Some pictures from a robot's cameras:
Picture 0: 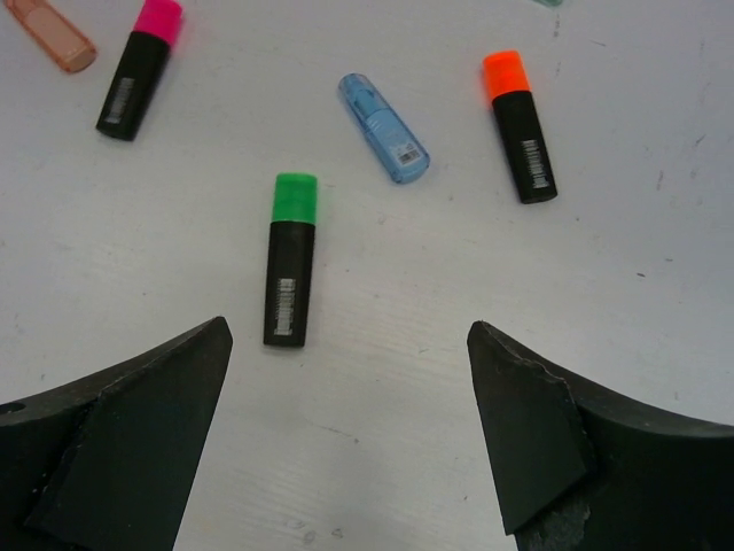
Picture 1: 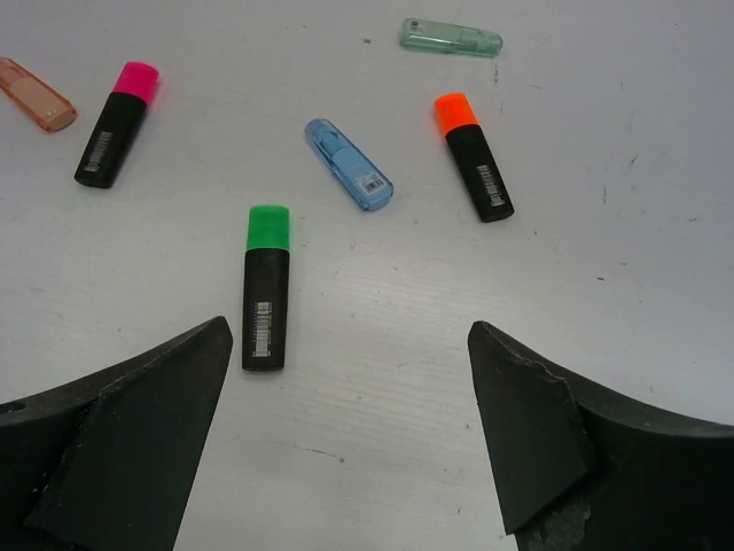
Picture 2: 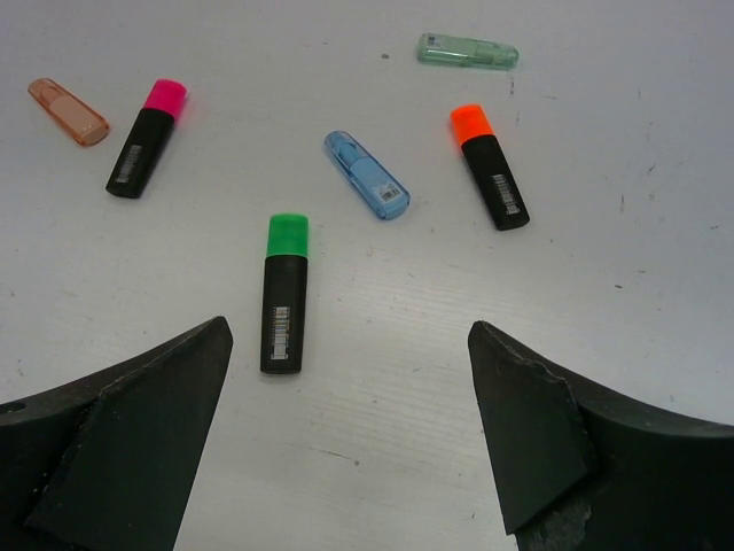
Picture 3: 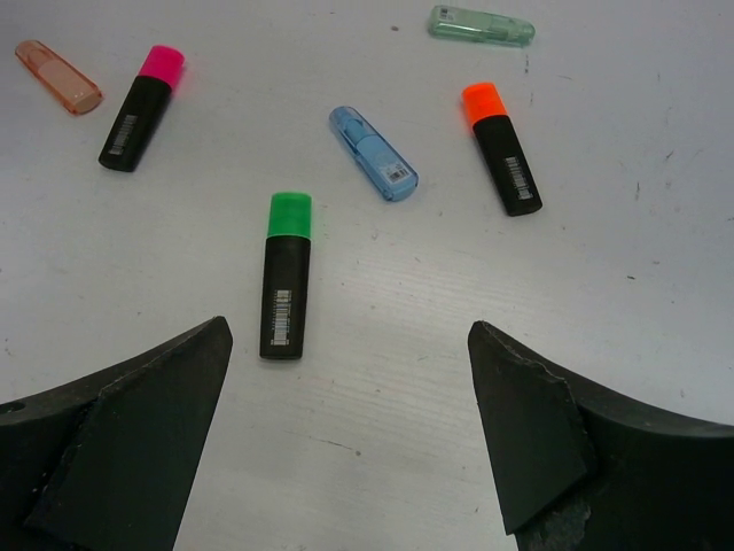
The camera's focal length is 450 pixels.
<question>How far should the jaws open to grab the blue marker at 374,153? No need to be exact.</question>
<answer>1 inch, roughly.</answer>
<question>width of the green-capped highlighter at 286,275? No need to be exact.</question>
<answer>Somewhere near 1 inch.</answer>
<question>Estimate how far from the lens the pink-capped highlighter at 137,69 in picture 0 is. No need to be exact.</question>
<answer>It's about 11 inches away.</answer>
